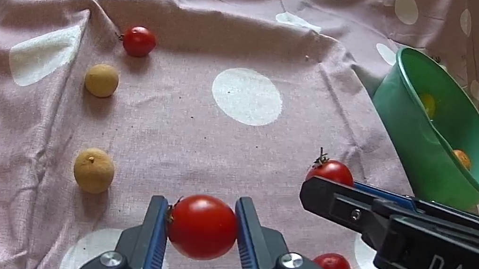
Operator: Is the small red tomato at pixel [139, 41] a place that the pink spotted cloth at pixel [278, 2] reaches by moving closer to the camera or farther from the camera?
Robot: Closer.
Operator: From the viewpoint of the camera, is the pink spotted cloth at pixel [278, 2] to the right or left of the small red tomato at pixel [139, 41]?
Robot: Right.
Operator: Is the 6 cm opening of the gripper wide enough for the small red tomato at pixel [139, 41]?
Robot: Yes.
